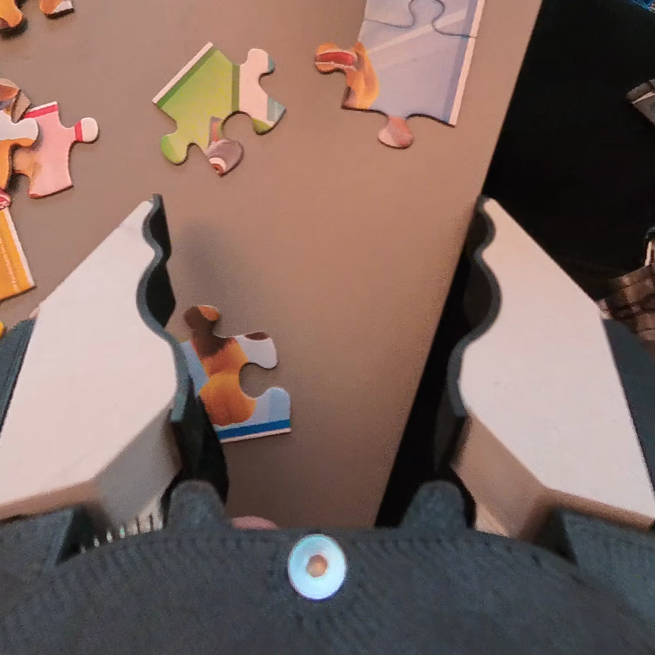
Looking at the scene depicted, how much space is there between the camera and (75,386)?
0.076 meters

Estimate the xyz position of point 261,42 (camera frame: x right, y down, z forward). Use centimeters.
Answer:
(-2.4, -10.2, 14.9)

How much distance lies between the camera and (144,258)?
0.101 m

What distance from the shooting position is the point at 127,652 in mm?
49

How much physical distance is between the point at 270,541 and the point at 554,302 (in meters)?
0.068

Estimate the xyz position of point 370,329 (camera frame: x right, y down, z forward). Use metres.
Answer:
(0.013, -0.001, 0.151)

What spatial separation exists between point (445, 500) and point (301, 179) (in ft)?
0.380

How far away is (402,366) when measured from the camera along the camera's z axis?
0.151 metres

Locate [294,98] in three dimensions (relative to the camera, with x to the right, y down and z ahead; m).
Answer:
(-0.012, -0.081, 0.149)

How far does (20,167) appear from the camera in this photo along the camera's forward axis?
0.160m

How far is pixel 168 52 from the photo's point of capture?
152 mm

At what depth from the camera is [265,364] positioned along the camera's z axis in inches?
6.09

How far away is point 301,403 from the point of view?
15.5 cm

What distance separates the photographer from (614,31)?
261 millimetres
